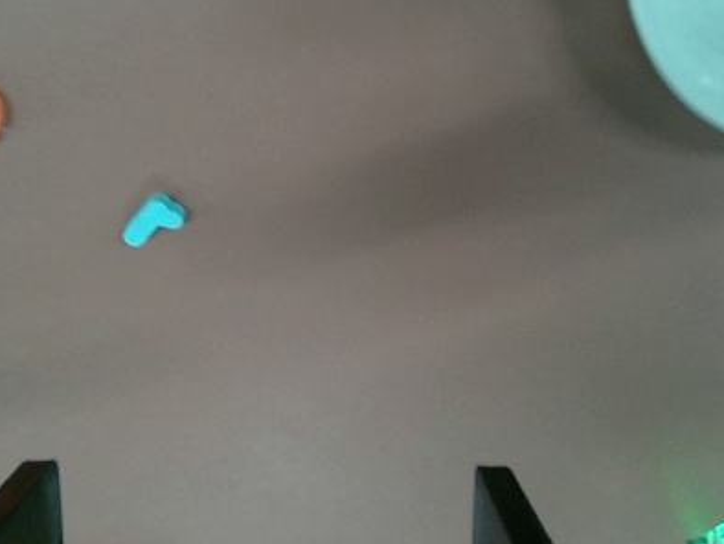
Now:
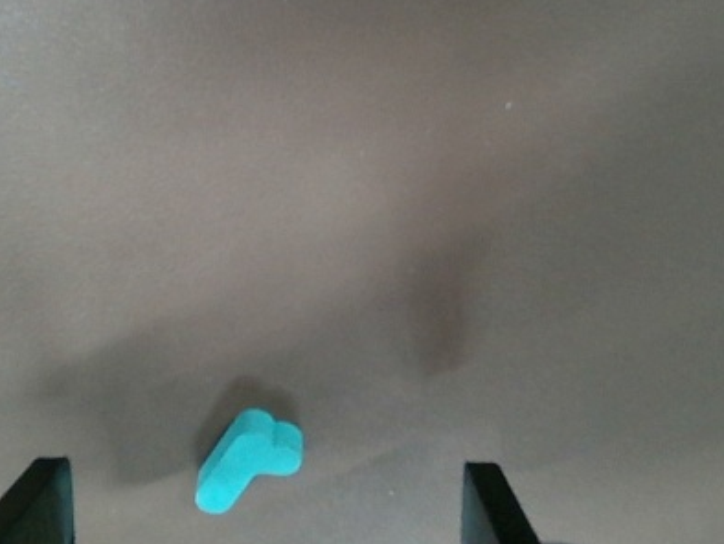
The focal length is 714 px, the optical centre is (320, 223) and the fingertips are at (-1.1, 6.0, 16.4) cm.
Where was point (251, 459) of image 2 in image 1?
[156, 216]
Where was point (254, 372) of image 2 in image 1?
[163, 172]
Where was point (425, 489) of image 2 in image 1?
[261, 255]
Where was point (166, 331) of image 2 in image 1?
[119, 142]
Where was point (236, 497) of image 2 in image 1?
[145, 237]
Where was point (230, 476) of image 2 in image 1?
[143, 225]
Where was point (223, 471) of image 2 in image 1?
[139, 221]
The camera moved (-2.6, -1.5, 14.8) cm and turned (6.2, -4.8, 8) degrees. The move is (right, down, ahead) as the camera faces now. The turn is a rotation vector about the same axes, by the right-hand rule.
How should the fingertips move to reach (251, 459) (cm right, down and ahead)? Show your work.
Match in image 1: (156, 216)
Lens distortion: small
With the camera's turn undone = (156, 216) rotated by (-6.2, 4.8, -8) degrees = (223, 311)
Shift in y = 311 - 459 = -148 px
Pixels from centre = 311 - 223 = 88 px
Depth = (focal length * move down - pixels from centre * move ahead) / shift = (714 * (-1.5) - 88 * 14.8) / (-148) = (-1071 - 1302.4) / (-148) = -2373.4 / (-148) = 16.0 cm
Right of the camera = (x - centre x) * depth / focal length = (251 - 320) * 16.0 / 714 = -1.5 cm
Down from the camera = (y - centre y) * depth / focal length = (459 - 223) * 16.0 / 714 = 5.3 cm
From the fingertips = (right, down, depth) - fingertips = (-1.5, 5.3, 16.0) - (-1.1, 6.0, 16.4) = (-0.4, -0.7, -0.4) cm
Between the fingers? yes
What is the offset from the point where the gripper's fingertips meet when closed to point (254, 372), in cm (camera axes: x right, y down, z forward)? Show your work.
Match in image 1: (163, 172)
Lens distortion: small
With the camera's turn undone = (163, 172) rotated by (-6.2, 4.8, -8) degrees = (225, 267)
Shift in y = 267 - 372 = -105 px
Pixels from centre = 267 - 223 = 44 px
Depth = (focal length * move down - pixels from centre * move ahead) / shift = (714 * (-1.5) - 44 * 14.8) / (-105) = (-1071 - 651.2) / (-105) = -1722.2 / (-105) = 16.4 cm
Right of the camera = (x - centre x) * depth / focal length = (254 - 320) * 16.4 / 714 = -1.5 cm
Down from the camera = (y - centre y) * depth / focal length = (372 - 223) * 16.4 / 714 = 3.4 cm
From the fingertips = (right, down, depth) - fingertips = (-1.5, 3.4, 16.4) - (-1.1, 6.0, 16.4) = (-0.4, -2.6, 0.0) cm
Between the fingers? no
